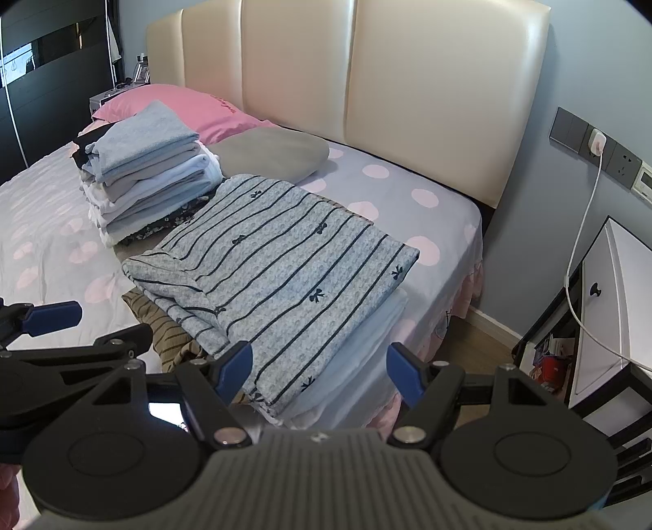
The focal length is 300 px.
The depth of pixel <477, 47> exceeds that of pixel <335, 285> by 101 millimeters.
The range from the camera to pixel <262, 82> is 875 millimeters.
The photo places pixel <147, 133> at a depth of 398 millimeters.
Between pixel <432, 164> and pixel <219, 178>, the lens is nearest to pixel <219, 178>.
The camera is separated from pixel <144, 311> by 312 millimeters.
